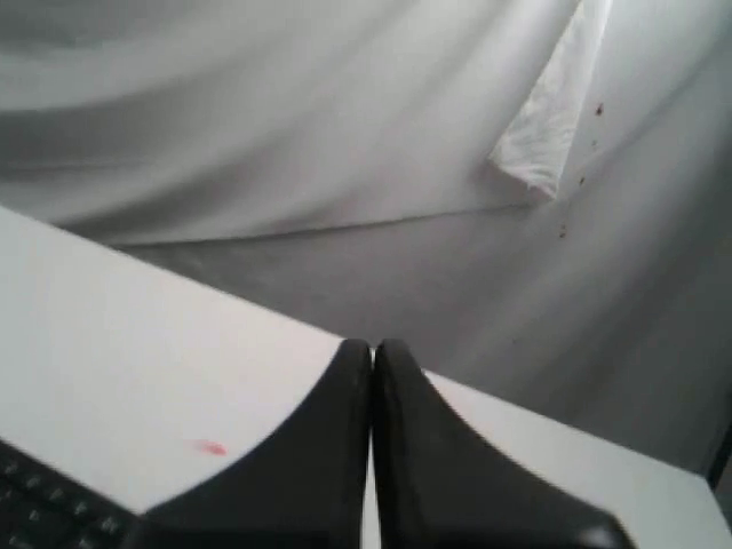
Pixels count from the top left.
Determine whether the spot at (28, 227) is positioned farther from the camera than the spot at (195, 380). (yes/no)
Yes.
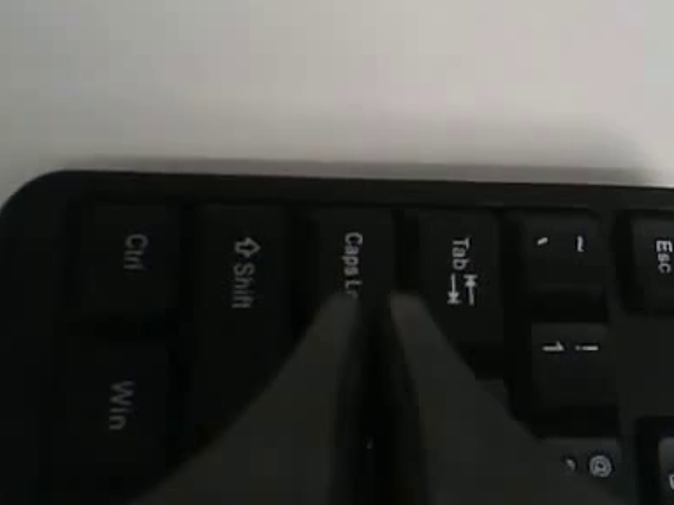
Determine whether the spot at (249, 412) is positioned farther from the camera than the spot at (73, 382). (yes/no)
No.
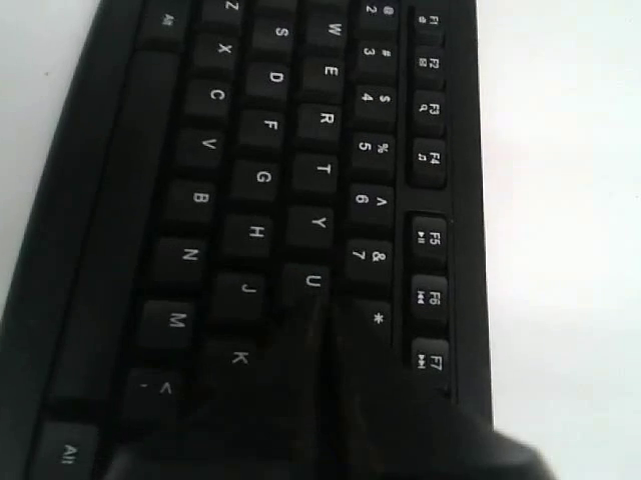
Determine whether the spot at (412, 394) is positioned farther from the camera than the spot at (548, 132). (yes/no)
No.
